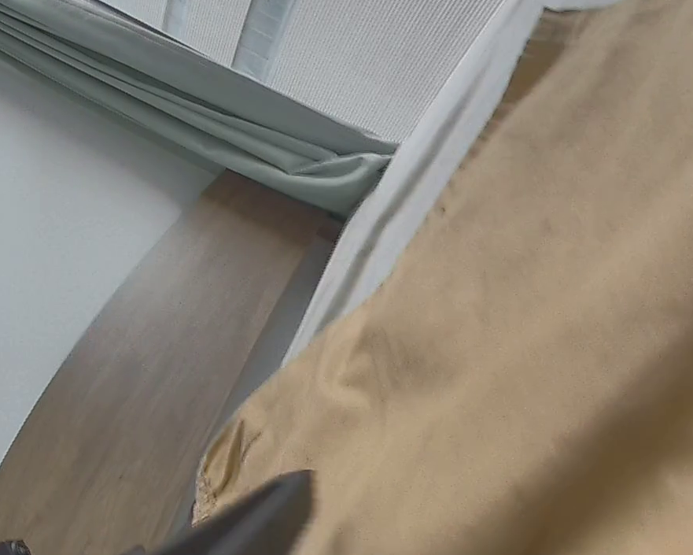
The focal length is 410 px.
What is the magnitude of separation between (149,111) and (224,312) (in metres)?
0.70

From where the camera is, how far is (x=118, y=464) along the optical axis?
2.644ft

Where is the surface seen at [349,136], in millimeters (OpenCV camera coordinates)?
(-1, -413, 1177)

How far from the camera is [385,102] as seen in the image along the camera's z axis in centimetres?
112.5

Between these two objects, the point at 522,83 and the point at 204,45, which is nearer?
the point at 522,83

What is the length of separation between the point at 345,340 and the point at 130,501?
83.9 centimetres

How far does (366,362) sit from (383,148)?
108.0 cm

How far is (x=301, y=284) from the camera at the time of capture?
123.9 centimetres

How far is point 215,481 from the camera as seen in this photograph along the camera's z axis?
33.4 centimetres

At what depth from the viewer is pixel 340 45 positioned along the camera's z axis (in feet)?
3.48

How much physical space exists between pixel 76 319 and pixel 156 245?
11.73 inches

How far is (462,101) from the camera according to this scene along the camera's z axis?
17.53 inches

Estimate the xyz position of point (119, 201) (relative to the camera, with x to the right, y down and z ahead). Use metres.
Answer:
(-0.707, -0.222, 1.209)

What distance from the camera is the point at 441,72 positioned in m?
1.00

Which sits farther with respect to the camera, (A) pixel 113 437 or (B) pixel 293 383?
(A) pixel 113 437

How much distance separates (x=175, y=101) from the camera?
3.901 feet

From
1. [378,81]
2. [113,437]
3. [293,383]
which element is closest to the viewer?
[293,383]

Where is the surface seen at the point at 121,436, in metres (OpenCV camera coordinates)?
(-0.506, 0.341, 0.843)

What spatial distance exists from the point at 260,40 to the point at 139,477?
3.856ft

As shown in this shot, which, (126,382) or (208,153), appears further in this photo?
(208,153)

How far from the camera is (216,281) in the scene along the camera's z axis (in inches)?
45.23

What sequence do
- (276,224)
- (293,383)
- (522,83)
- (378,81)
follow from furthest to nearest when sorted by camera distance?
(276,224) > (378,81) > (293,383) > (522,83)

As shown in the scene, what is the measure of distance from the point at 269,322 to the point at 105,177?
2.356 feet
